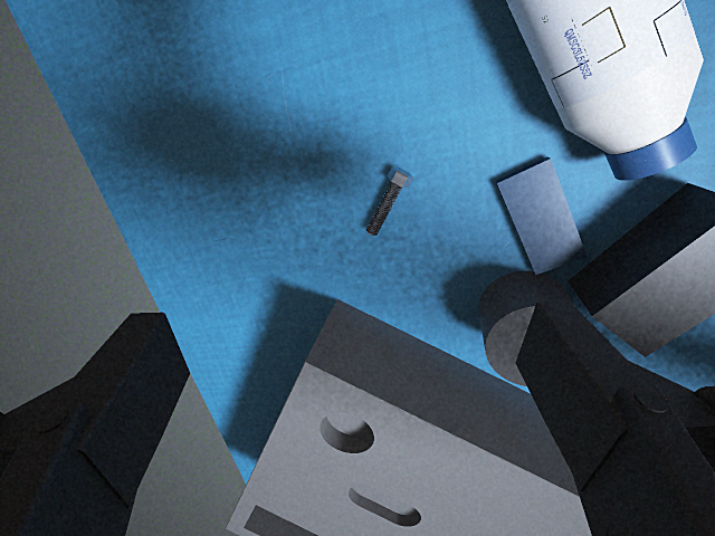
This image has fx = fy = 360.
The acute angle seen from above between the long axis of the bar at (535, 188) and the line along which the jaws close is 61 degrees.
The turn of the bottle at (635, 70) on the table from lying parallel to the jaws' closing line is 56 degrees.
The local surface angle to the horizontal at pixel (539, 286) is 90 degrees.
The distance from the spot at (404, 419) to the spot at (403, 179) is 13 cm.
